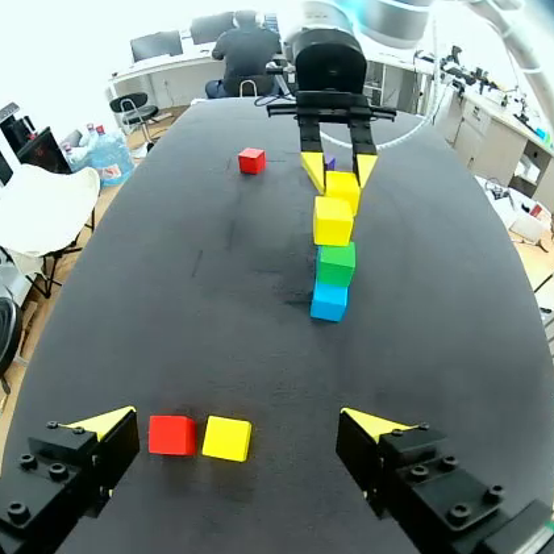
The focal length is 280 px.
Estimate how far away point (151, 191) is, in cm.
40.1
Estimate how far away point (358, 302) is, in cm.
26.4
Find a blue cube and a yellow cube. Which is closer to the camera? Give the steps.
Blue cube: pixel (330, 298), depth: about 23.4 cm
Yellow cube: pixel (228, 436), depth: about 19.0 cm
Comparison: 19.0 < 23.4
Closer to the camera: yellow cube
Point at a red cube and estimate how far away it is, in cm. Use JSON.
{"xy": [169, 433], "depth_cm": 19.4}
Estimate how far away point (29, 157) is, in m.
1.06
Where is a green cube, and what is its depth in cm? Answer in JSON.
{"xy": [336, 259], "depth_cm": 21.8}
